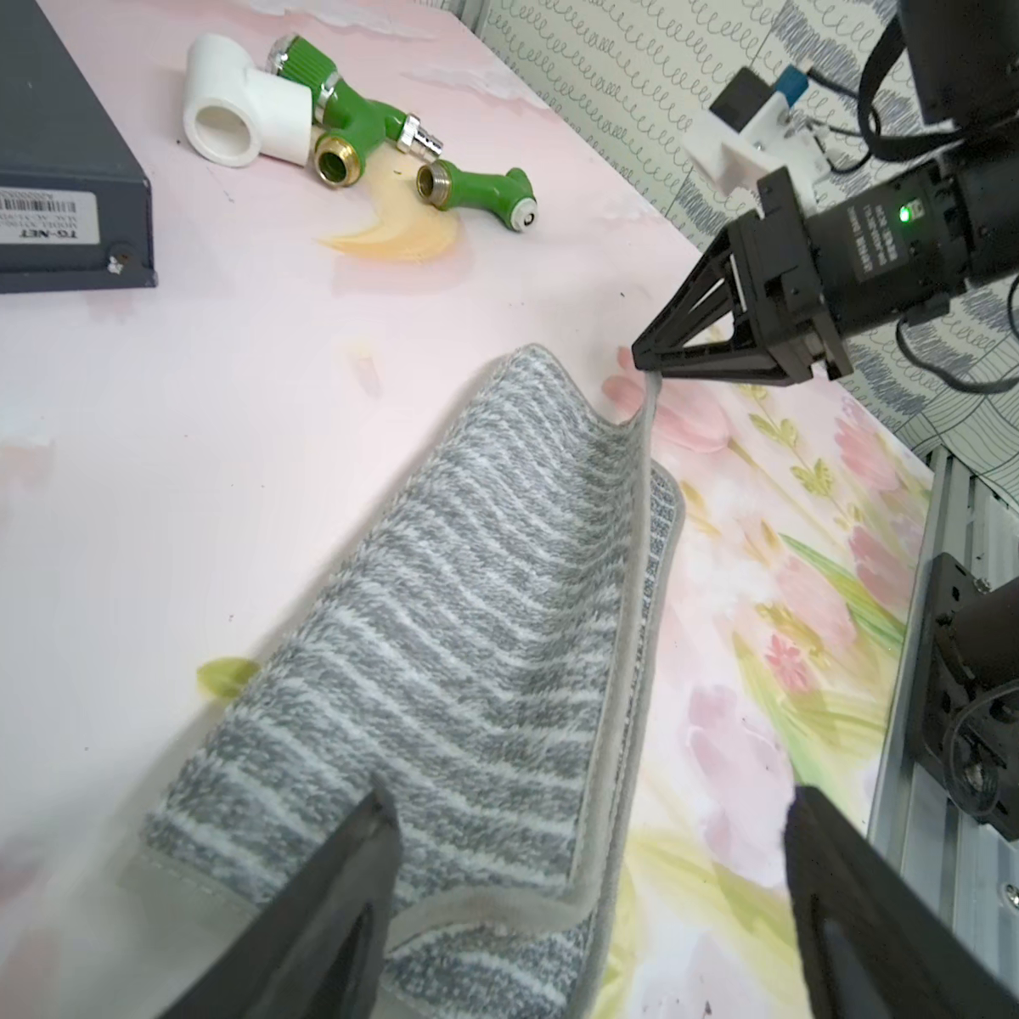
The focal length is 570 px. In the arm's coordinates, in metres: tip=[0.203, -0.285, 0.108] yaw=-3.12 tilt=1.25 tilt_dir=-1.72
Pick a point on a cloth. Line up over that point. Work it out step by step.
Cloth: pixel (458, 601)
Where the gripper would land: (454, 907)
Gap right in the image ≈ -0.010 m
Gap up in the image ≈ 0.088 m
Image right, in the arm's axes = (cos(yaw), sin(yaw)) = (cos(-3.12), sin(-3.12)) = (-1.000, -0.022)
Image up, in the arm's axes = (-sin(yaw), cos(yaw)) = (0.022, -1.000)
Move = gap right · image right + gap up · image up = -0.010 · (-1.000, -0.022) + 0.088 · (0.022, -1.000) = (0.012, -0.088) m
Goal = tip + move = (0.203, -0.285) + (0.012, -0.088) = (0.215, -0.373) m
Distance to move = √(0.012² + (-0.088)²) = 0.089 m
Already lined up (within 0.02 m)? 0.089 ≥ 0.02, so no
